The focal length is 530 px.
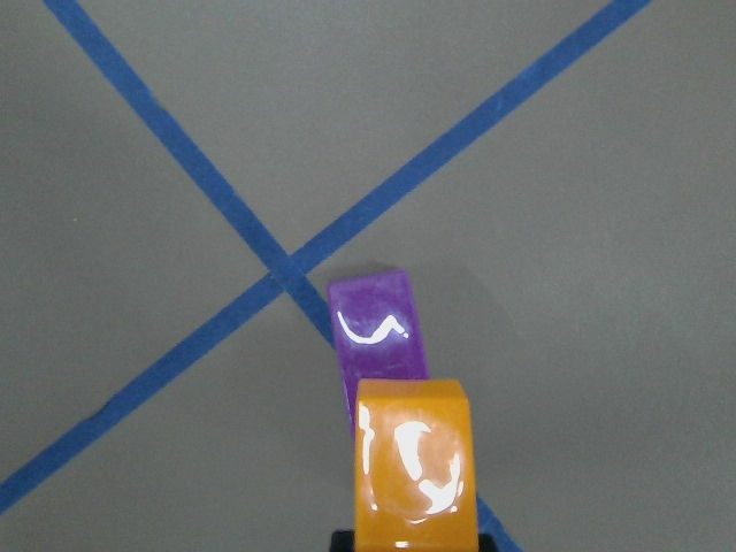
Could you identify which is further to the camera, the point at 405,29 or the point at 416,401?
the point at 405,29

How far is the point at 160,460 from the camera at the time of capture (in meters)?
0.219

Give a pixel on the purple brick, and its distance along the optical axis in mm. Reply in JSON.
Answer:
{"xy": [375, 334], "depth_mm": 192}

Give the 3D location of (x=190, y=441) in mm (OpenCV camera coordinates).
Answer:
(-74, 69, 219)

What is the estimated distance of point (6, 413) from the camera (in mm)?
214

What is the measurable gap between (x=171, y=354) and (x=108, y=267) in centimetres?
4.3

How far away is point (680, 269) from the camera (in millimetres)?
221

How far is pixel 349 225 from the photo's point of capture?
21.4cm

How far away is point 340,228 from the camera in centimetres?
21.4

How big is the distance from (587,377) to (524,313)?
0.039 meters

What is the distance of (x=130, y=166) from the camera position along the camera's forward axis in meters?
0.208

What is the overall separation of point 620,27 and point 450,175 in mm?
90

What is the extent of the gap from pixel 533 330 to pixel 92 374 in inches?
7.11

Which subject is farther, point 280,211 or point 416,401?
point 280,211

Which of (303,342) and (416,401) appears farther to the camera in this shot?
(303,342)

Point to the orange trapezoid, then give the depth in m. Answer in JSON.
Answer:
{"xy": [412, 472], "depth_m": 0.142}

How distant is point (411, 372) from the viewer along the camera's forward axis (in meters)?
0.190

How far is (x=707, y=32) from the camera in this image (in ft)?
0.699

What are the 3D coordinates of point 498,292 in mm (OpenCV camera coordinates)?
(53, 8, 219)
